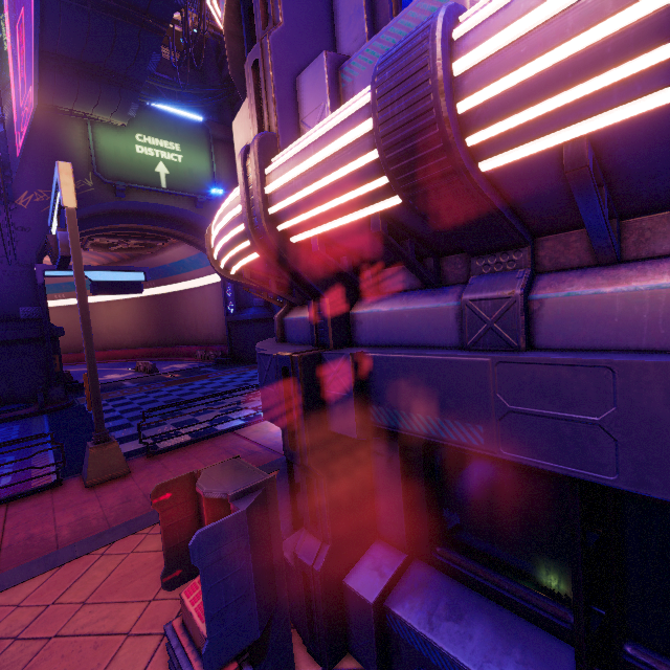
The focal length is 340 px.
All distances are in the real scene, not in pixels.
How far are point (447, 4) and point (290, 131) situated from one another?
5.50ft

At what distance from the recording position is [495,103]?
1.45 metres

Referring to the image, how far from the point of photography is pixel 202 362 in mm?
31875

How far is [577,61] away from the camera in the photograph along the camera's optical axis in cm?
123

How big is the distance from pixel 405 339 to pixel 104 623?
15.7 feet

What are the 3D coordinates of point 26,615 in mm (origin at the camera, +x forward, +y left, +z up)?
(4109, 3782, -3435)

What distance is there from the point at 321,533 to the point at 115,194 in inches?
993

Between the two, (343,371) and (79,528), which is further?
(79,528)

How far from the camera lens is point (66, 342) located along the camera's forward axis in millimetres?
44469

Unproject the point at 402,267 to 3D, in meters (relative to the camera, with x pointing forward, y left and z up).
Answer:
(3.05, -0.61, 0.61)

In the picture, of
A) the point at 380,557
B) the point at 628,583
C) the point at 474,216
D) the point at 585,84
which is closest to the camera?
the point at 585,84

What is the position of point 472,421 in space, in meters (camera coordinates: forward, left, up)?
(2.23, -0.92, -0.57)

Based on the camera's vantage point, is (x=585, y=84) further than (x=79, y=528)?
No

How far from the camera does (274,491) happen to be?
2.95 m

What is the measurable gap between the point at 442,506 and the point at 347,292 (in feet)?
7.62

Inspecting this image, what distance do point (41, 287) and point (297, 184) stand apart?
21373 mm

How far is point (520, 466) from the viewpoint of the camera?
2549 mm

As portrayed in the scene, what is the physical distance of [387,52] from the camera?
68.6 inches

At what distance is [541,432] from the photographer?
193 cm

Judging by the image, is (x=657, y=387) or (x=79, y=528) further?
(x=79, y=528)

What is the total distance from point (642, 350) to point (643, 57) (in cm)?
135

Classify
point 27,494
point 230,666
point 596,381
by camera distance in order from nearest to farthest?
point 596,381 < point 230,666 < point 27,494

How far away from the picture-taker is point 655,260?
1.82 m
